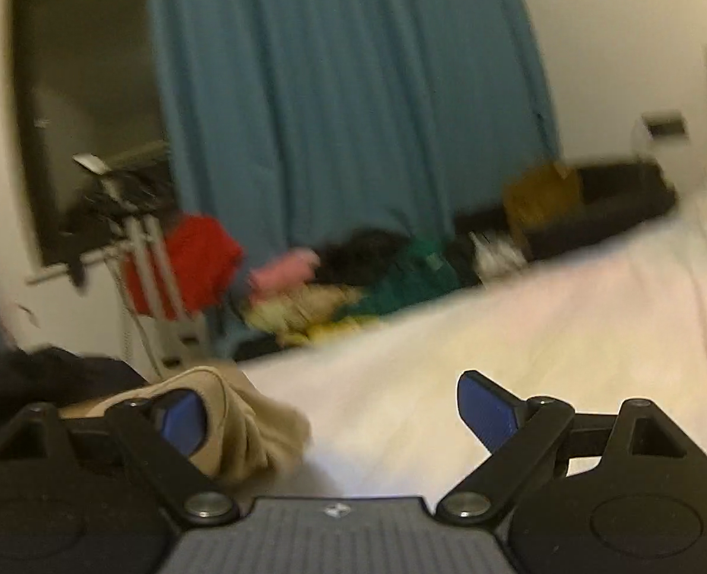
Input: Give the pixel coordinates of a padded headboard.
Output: Can't see any padded headboard
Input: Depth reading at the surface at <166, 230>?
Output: ~1.21 m
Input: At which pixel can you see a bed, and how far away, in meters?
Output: <539, 332>, 0.54 m
